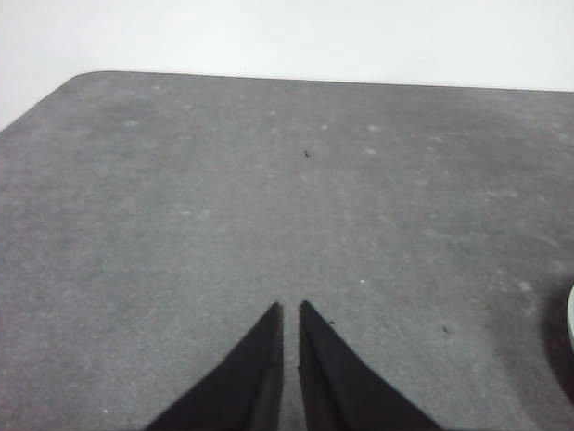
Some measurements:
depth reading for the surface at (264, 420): 91 millimeters
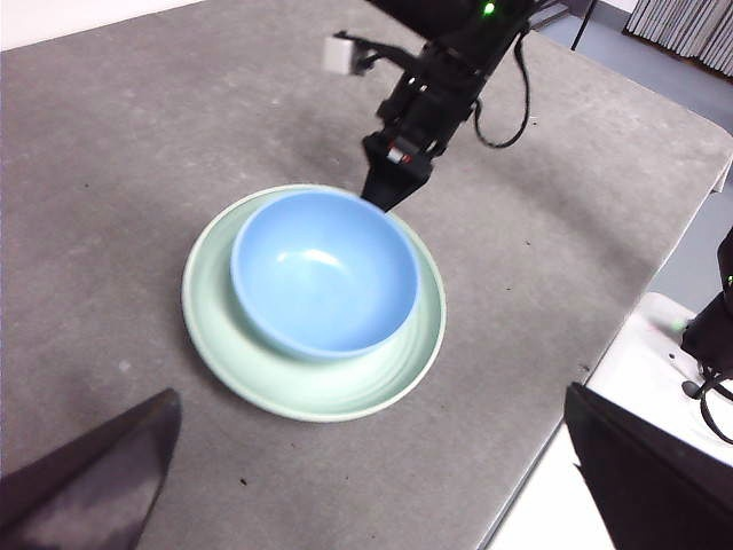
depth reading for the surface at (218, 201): 551 millimeters
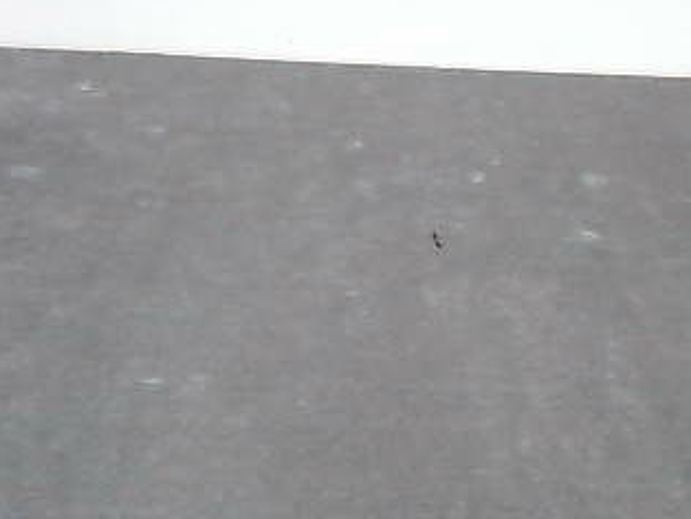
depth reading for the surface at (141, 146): 569 millimeters
